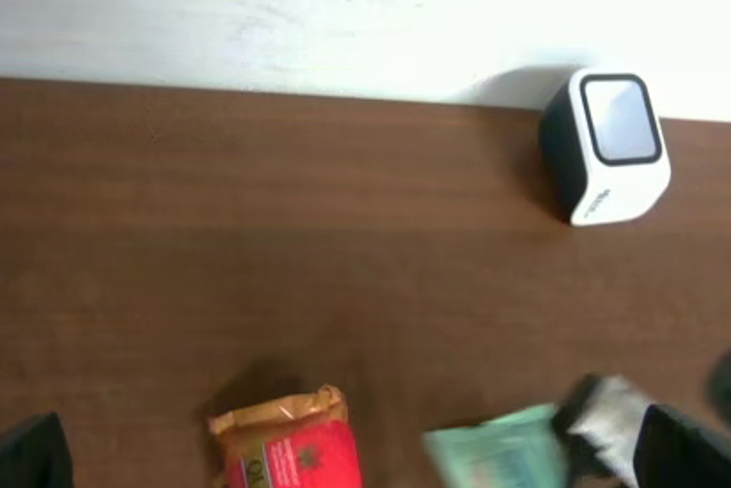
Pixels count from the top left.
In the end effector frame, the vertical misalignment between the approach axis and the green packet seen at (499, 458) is 23.6 cm down.
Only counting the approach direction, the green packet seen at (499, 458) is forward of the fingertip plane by 21.6 cm.
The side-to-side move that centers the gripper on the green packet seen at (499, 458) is 9.7 cm right.
